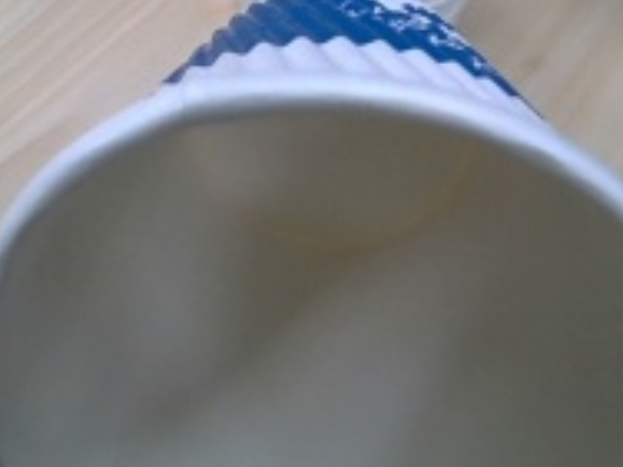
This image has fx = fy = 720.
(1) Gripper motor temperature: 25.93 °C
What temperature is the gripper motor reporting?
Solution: The gripper motor is reporting 25.93 °C.
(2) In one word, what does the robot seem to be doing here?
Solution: Inspecting
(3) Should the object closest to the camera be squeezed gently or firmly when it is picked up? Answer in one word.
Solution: Gently
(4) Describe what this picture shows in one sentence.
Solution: A close-up view into an empty-looking white paper cup with a ridged blue and white outside, on a light wood-grain surface.
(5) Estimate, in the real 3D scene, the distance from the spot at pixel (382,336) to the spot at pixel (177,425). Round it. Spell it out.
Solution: three centimetres
